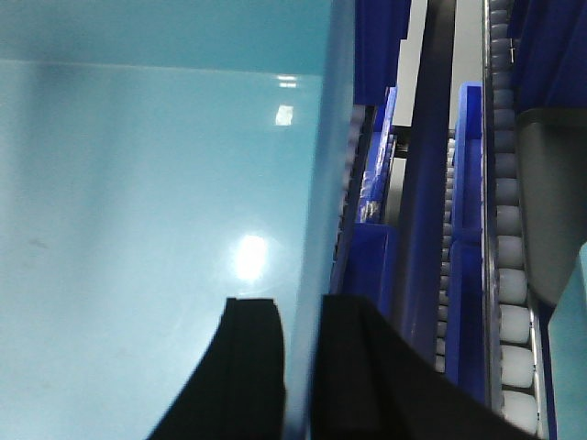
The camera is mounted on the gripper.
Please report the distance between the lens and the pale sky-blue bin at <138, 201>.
The depth is 0.225 m.
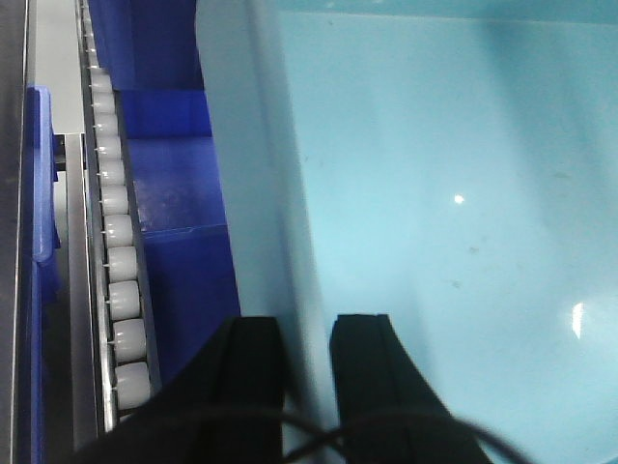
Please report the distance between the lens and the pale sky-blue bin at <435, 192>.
The depth is 0.216 m.
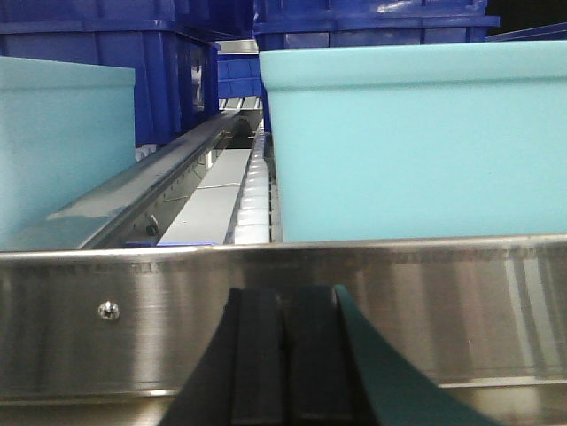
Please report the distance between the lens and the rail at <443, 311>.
The depth is 0.212 m.
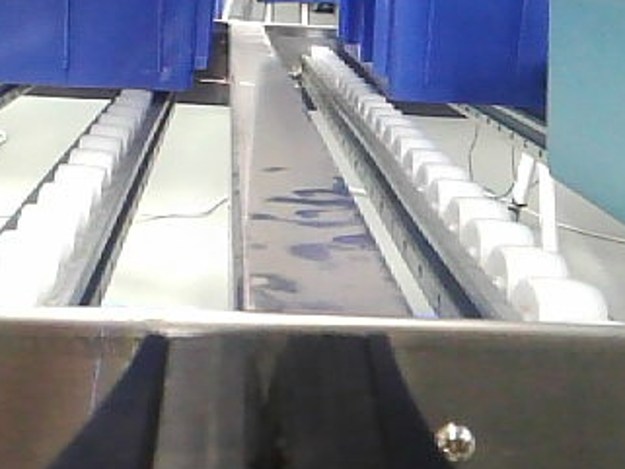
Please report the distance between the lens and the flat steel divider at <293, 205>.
The depth is 0.387 m.
